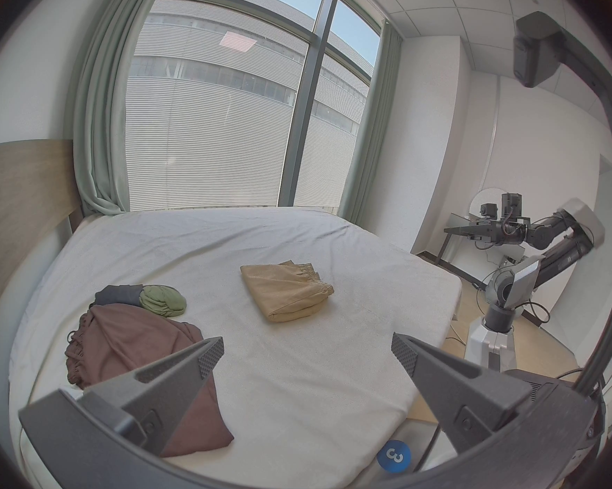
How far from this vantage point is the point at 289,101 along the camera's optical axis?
1322mm

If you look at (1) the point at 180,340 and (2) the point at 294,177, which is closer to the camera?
(1) the point at 180,340

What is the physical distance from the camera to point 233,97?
105.4cm

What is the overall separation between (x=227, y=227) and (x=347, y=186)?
1.483m

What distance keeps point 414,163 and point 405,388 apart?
2150 millimetres

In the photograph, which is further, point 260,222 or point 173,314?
point 260,222

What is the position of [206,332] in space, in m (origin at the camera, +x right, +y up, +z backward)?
(-0.240, -0.211, -0.370)

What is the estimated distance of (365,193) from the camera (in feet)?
6.859

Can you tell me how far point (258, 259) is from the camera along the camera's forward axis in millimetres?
709

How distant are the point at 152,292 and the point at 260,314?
298 mm

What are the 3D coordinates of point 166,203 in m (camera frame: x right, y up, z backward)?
(-1.002, 0.299, -1.082)

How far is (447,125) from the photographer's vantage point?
4.638 feet

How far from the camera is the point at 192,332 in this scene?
34.6 cm

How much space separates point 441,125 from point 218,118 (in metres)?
2.168

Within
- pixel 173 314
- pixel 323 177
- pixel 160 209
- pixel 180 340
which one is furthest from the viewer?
pixel 323 177

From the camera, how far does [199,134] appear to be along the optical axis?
1042 millimetres

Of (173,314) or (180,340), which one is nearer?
(180,340)

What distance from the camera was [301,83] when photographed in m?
1.292

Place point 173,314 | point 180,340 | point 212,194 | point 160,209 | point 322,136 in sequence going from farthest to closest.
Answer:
1. point 322,136
2. point 212,194
3. point 160,209
4. point 173,314
5. point 180,340

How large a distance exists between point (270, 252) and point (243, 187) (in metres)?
0.921

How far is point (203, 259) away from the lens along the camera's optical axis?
62.2 centimetres

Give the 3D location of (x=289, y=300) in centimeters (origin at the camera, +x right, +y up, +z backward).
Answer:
(-4.3, -15.0, -47.1)

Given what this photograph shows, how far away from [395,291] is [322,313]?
36.8cm
